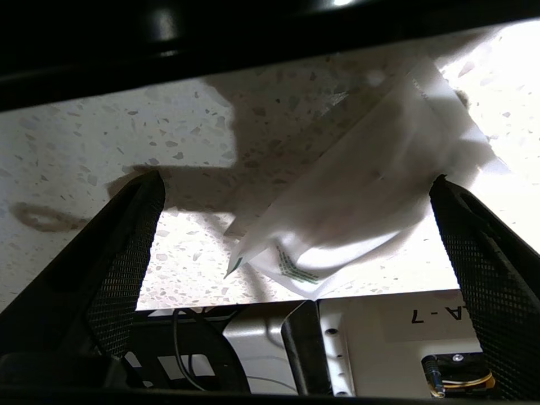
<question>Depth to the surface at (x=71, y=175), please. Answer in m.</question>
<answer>About 0.130 m from the camera.</answer>
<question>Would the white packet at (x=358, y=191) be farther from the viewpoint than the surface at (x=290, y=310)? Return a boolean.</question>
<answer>False</answer>
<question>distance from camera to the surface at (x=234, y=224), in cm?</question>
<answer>14.8 cm, roughly.</answer>
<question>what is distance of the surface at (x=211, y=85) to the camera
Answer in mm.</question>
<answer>Close to 104 mm.</answer>
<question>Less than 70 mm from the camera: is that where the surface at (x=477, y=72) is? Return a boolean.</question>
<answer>False</answer>
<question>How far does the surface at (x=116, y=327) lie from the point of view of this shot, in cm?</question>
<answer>It's roughly 8.4 cm from the lens.</answer>
